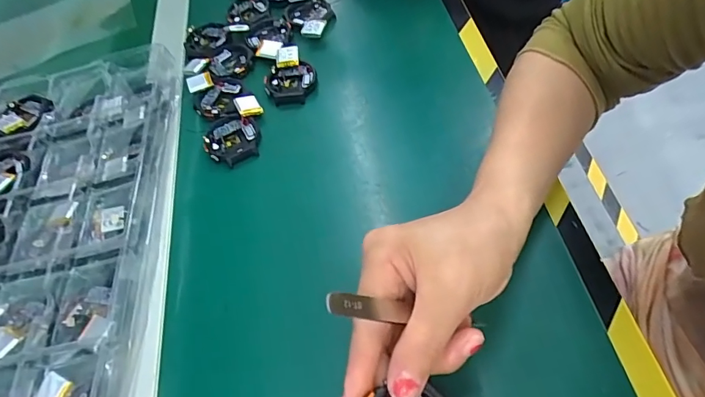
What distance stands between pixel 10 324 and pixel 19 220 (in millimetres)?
97

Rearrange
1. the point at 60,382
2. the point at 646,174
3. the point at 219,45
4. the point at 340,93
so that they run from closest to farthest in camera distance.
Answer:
the point at 60,382 < the point at 340,93 < the point at 219,45 < the point at 646,174

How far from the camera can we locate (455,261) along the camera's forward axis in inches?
8.30

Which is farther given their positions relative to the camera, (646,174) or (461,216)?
(646,174)

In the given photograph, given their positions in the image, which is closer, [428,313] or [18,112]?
[428,313]

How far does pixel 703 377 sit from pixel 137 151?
48.8cm

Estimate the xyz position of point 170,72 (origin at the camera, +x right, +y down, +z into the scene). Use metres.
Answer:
(-0.184, -0.128, 0.455)

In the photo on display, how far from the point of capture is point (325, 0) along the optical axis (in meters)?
0.486

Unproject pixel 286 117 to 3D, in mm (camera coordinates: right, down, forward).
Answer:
(-61, -75, 415)

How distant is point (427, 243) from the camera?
0.716 feet

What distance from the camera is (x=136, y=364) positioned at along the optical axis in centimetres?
29.9

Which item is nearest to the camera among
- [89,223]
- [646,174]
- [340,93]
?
[89,223]

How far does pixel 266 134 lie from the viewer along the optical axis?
0.403 m

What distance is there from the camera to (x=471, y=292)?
20.8 centimetres

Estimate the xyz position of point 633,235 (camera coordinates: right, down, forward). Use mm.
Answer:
(661, 87, 1059)

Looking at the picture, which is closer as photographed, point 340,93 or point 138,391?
point 138,391

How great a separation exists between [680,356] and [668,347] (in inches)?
0.59

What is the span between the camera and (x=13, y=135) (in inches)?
16.38

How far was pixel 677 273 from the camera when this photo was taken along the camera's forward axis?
0.398 m

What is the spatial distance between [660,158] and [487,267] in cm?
119.5

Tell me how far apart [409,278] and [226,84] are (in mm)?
308

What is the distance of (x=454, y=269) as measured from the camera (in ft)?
0.686

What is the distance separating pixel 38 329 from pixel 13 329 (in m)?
0.021
